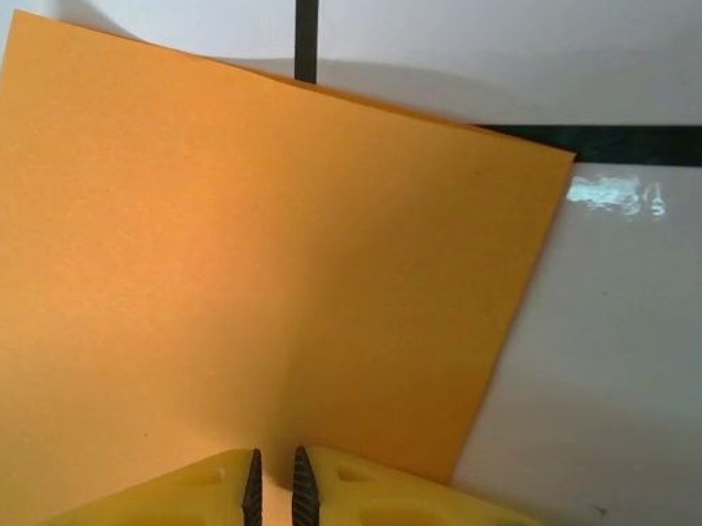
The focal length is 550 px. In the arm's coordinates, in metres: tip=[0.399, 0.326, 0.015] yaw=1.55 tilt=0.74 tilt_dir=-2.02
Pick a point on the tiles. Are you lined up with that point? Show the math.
Tiles: at (602, 353)
Where the gripper would land, going straight down: (283, 474)
Offset right in the image: about 0.045 m
Offset up in the image: about 0.030 m
Image right, in the arm's axes = (cos(yaw), sin(yaw)) = (cos(1.55), sin(1.55)) = (0.021, 1.000)
Image up, in the arm's axes = (-sin(yaw), cos(yaw)) = (-1.000, 0.021)
Move = offset right * image right + offset up * image up = 0.045 * (0.021, 1.000) + 0.030 * (-1.000, 0.021) = (-0.029, 0.046) m
Target = tip + move = (0.399, 0.326) + (-0.029, 0.046) = (0.370, 0.372) m
Length of the move = sqrt((-0.029)^2 + 0.046^2) = 0.054 m
Lined up (within 0.02 m)? 0.054 >= 0.02, so no
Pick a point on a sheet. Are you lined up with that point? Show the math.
Sheet: at (231, 270)
Where the gripper would land, going straight down: (283, 474)
Offset right in the image: about -0.010 m
Offset up in the image: about 0.035 m
Image right, in the arm's axes = (cos(yaw), sin(yaw)) = (cos(1.55), sin(1.55)) = (0.021, 1.000)
Image up, in the arm's axes = (-sin(yaw), cos(yaw)) = (-1.000, 0.021)
Move = offset right * image right + offset up * image up = -0.010 * (0.021, 1.000) + 0.035 * (-1.000, 0.021) = (-0.035, -0.009) m
Target = tip + move = (0.399, 0.326) + (-0.035, -0.009) = (0.364, 0.317) m
Length of the move = sqrt((-0.035)^2 + (-0.009)^2) = 0.036 m
Lined up (within 0.02 m)? 0.036 >= 0.02, so no
